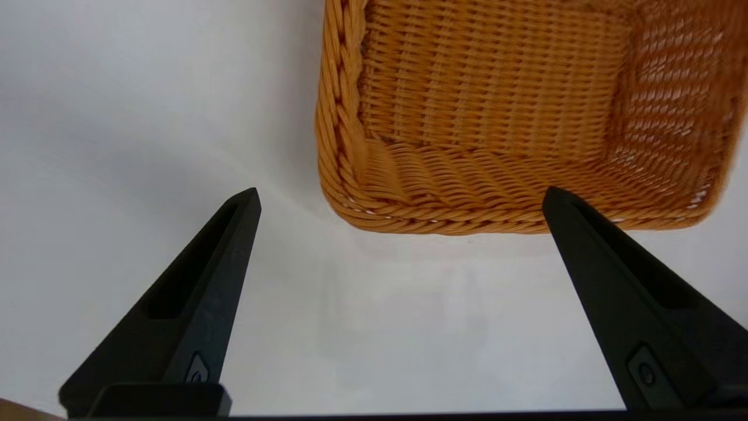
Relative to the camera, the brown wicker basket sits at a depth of 10.6 in.
